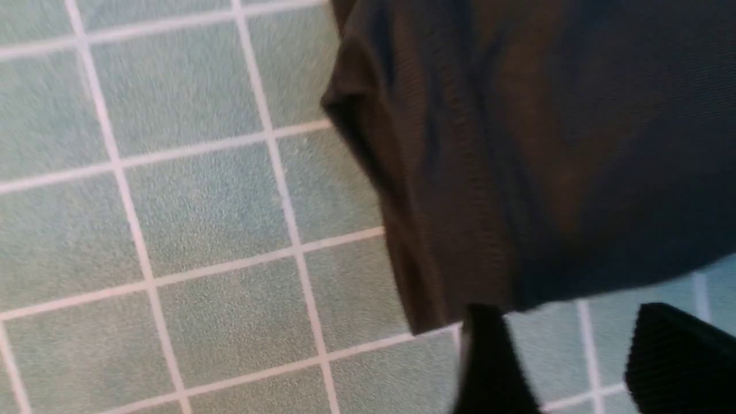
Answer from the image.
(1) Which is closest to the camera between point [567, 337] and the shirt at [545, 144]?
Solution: shirt at [545, 144]
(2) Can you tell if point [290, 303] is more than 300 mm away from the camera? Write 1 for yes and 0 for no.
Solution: 0
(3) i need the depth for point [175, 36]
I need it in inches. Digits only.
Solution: 6.4
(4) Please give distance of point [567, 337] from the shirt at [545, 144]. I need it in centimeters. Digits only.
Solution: 7.6
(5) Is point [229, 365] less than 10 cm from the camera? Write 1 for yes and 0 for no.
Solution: 0
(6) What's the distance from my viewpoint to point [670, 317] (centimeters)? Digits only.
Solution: 10.6
